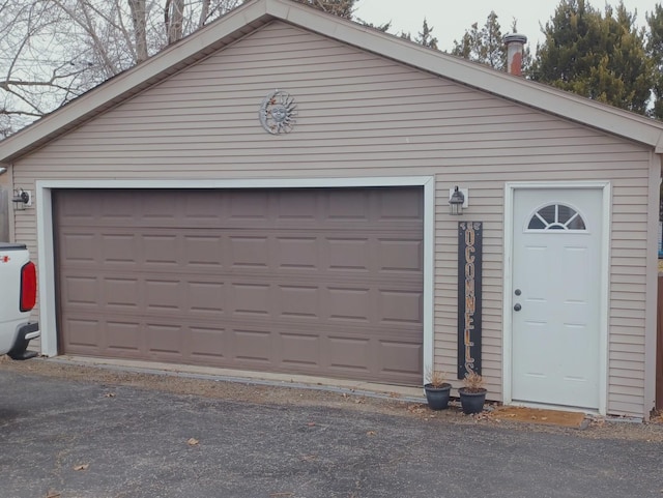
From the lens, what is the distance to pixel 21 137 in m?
8.67

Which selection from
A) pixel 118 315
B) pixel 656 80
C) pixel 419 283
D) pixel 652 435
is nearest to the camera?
pixel 652 435

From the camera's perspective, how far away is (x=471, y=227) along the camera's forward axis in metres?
6.91

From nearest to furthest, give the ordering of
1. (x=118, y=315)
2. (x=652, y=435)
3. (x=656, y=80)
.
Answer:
(x=652, y=435) < (x=118, y=315) < (x=656, y=80)

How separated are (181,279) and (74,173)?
75.3 inches

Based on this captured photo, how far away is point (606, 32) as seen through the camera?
2055 cm

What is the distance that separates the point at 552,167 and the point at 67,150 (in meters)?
5.74

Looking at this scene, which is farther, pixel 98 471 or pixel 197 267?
pixel 197 267

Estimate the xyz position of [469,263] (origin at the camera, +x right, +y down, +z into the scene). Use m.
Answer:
(1.36, 0.14, 6.93)

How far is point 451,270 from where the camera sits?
7.08 m

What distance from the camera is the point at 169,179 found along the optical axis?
8219mm

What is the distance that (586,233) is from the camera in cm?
657

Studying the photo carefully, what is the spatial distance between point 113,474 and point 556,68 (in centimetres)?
1951

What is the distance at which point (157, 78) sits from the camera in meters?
8.14

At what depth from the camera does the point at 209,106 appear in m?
8.02

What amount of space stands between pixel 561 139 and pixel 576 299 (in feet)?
4.97

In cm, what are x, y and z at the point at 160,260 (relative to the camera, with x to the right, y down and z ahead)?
(-207, 14, 850)

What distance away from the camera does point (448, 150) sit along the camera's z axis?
7.02m

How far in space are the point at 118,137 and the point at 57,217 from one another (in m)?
1.44

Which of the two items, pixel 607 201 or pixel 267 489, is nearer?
pixel 267 489

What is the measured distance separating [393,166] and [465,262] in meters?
1.24

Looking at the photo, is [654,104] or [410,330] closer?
[410,330]

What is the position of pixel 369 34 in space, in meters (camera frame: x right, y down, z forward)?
(0.38, -2.17, 7.14)
